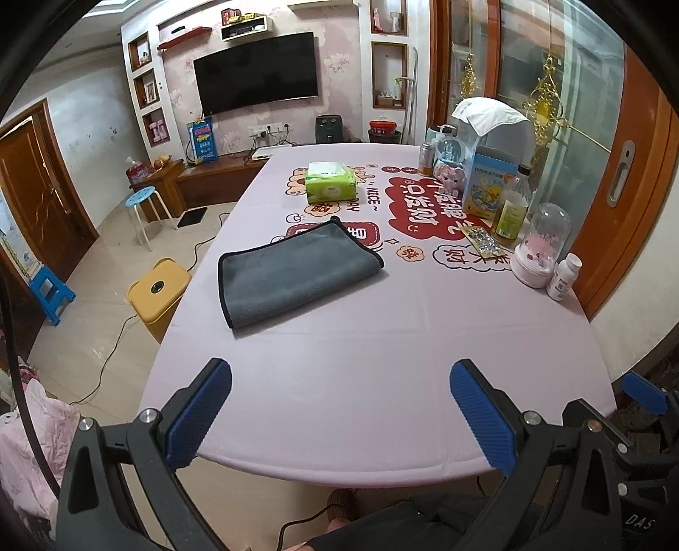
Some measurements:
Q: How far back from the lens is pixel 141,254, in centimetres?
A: About 185.1 centimetres
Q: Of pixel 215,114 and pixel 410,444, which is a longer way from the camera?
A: Pixel 215,114
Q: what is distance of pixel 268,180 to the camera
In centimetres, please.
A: About 80.7 centimetres
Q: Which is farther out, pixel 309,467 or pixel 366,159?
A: Pixel 366,159
